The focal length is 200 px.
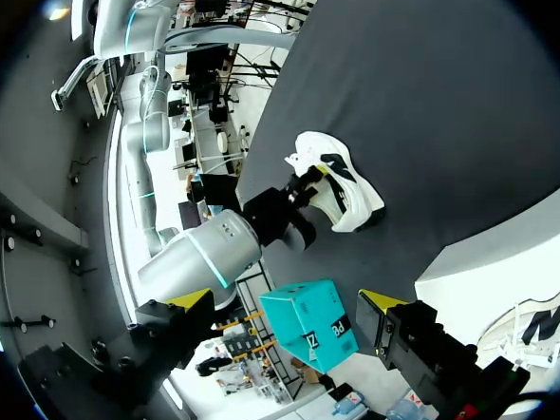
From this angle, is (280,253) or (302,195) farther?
(280,253)

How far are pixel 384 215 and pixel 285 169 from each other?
40.7 centimetres

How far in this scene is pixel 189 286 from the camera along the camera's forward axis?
0.740 feet

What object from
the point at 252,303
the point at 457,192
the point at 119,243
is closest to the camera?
the point at 457,192

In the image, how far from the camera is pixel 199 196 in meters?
2.468

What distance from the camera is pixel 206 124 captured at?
391.7 cm

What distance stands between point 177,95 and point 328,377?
6.644m

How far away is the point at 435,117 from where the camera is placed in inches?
9.08

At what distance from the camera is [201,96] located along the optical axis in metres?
3.038

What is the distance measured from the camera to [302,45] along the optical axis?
44.1 centimetres

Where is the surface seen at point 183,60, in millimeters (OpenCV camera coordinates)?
(-2155, -3334, 3139)

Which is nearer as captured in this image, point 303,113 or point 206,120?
point 303,113

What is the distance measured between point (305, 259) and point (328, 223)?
0.748ft

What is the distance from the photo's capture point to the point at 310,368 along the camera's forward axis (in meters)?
2.488

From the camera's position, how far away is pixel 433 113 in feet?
0.760

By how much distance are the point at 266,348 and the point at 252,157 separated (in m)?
2.727

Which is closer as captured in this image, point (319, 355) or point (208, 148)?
point (319, 355)

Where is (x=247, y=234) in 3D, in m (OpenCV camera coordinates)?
(-0.046, 0.033, 0.275)

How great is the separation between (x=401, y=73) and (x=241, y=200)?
1122 millimetres

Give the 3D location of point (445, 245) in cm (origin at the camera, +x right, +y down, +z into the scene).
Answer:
(29.4, 6.0, 26.2)

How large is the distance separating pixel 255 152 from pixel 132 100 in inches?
183.52

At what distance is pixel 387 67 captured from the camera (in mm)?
272

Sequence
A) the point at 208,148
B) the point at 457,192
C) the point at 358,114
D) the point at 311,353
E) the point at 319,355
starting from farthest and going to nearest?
the point at 208,148, the point at 311,353, the point at 319,355, the point at 358,114, the point at 457,192
